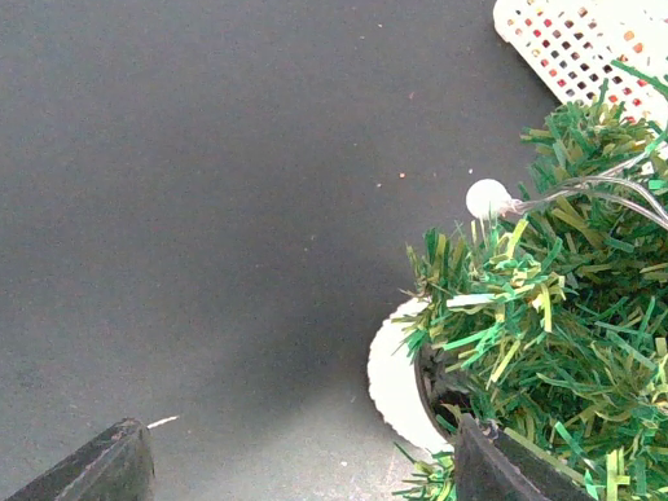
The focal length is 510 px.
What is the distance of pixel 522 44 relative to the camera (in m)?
0.413

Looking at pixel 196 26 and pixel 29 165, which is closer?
pixel 29 165

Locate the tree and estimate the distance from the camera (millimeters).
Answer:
(588, 346), 123 millimeters

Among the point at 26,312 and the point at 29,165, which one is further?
the point at 29,165

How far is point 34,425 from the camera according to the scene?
0.764ft

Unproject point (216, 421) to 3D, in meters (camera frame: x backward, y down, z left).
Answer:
(-0.265, 0.091, 0.063)

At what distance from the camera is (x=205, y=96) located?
31.7 centimetres

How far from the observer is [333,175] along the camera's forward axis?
336 millimetres

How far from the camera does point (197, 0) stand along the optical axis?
0.334 m

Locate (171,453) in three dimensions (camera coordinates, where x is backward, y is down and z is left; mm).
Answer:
(-252, 104, 84)

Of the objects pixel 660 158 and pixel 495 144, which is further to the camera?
pixel 495 144

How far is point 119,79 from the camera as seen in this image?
0.981 feet

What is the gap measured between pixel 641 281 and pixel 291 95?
0.249 metres

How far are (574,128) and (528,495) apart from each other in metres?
0.144

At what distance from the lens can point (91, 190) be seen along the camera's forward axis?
274 mm

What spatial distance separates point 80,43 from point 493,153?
292mm

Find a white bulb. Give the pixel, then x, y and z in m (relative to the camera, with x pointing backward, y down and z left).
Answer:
[488,198], at (-0.202, -0.020, -0.060)

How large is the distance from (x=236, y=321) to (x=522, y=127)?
0.277 metres

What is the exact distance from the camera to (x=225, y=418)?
0.267 meters
